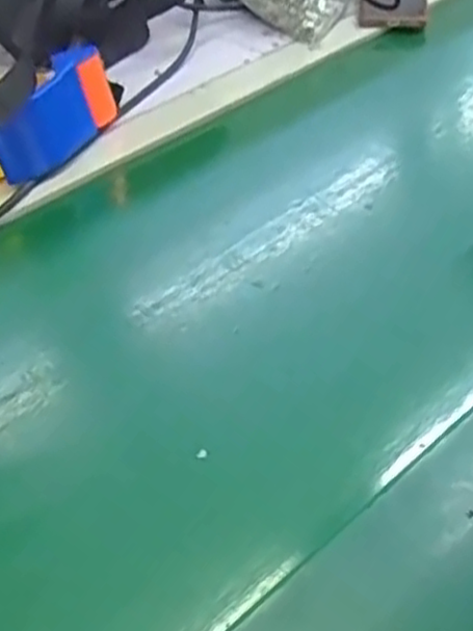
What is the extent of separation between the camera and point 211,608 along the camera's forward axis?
0.36 m

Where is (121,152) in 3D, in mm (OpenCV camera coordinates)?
(-107, -146, 713)

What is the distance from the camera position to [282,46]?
33.85 inches

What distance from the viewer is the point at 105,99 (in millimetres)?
717

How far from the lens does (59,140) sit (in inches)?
26.88

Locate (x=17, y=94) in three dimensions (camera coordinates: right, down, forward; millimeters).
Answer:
(-177, -173, 630)

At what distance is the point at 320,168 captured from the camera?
90.1cm

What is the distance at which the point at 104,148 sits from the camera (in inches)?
28.19

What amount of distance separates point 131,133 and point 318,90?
0.26 meters

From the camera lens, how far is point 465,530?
37.6 cm

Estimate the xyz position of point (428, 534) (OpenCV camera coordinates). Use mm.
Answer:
(105, 120, 376)

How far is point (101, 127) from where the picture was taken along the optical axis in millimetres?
720

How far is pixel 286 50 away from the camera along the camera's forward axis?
849 millimetres
